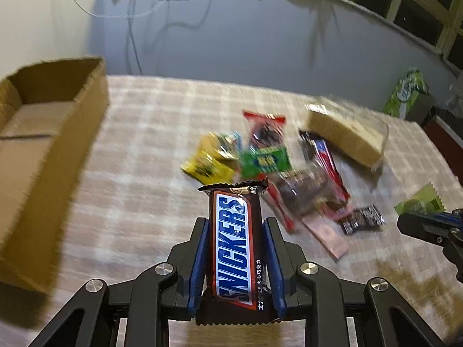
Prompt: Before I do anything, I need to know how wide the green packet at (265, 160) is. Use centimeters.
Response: Roughly 2.4 cm.

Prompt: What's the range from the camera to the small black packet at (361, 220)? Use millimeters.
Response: Depth: 203 mm.

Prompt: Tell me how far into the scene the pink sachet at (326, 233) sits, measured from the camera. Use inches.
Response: Approximately 7.5 in.

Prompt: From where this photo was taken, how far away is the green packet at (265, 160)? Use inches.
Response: 8.5 in, roughly.

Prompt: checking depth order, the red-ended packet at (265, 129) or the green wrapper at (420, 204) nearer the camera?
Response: The nearer one is the green wrapper.

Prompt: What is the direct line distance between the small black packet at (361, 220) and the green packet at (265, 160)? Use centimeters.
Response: roughly 11.3 cm

